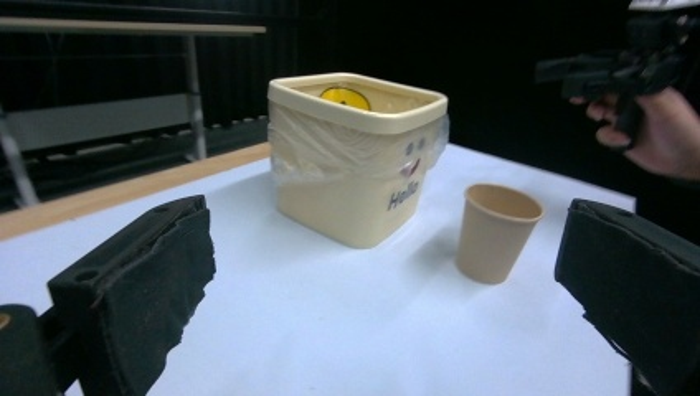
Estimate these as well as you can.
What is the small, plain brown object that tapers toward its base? It is a paper cup.
Depth-wise, the spot at (42, 182) or the bin at (355, 155): which comes first? the bin at (355, 155)
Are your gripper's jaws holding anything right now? No, they're empty.
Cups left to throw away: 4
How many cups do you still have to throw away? 4 cups
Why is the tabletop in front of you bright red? The tabletop isn't red; it is white with a bluish tint.
